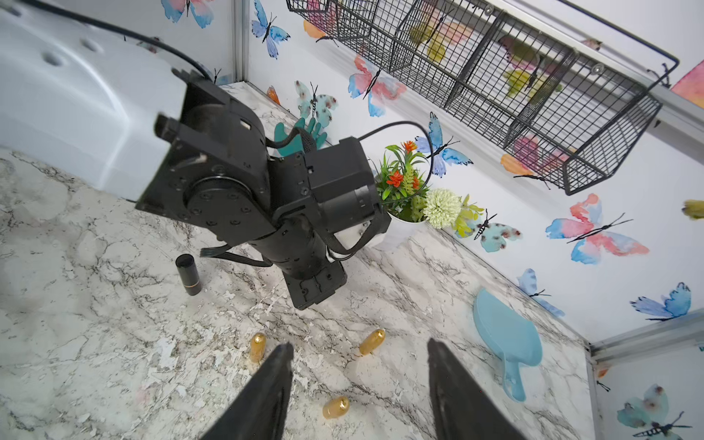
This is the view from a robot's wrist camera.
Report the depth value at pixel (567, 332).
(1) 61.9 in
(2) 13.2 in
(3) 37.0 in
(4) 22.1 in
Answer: 4
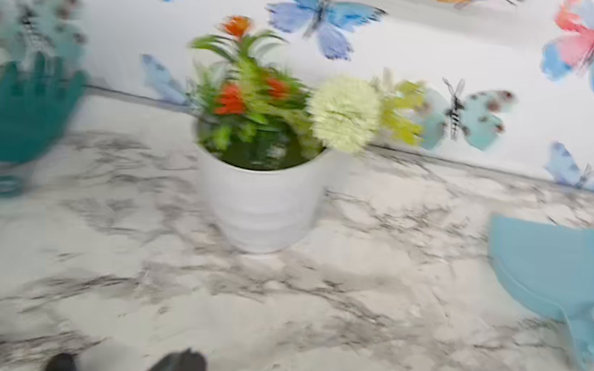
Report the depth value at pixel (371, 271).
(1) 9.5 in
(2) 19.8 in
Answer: 2
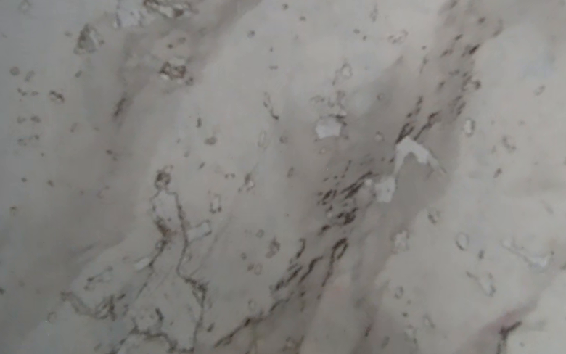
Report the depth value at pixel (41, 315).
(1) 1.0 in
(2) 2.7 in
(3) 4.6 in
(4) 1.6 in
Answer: 3
